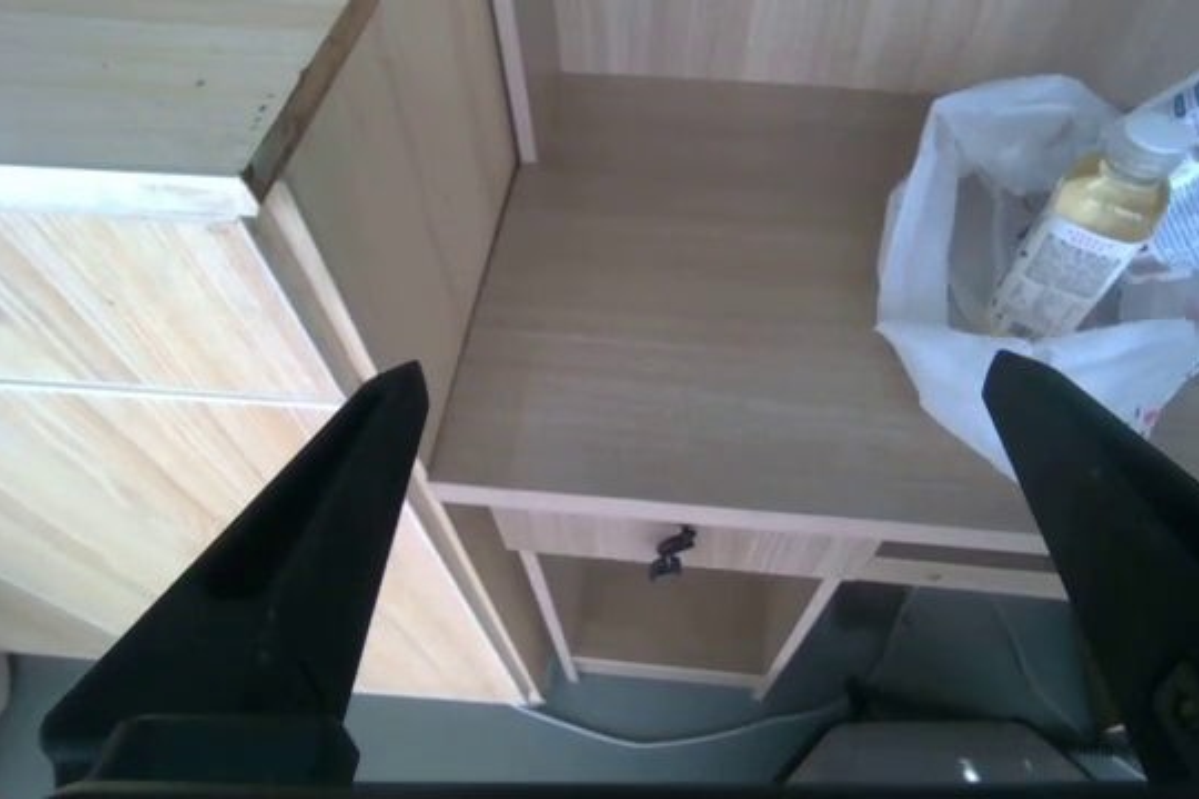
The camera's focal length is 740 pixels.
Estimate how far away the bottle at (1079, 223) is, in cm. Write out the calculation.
Physical size ~ 6.0 cm
Endpoints: (1049, 204), (1134, 257)
Apparent size = sqrt((1134 - 1049)**2 + (257 - 204)**2) = 100 px
Distance = focal length * physical size / apparent size = 740 * 6.0 / 100 = 44.4 cm
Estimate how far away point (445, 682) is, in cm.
94.7
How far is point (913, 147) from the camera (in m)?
0.692
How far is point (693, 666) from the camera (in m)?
1.028
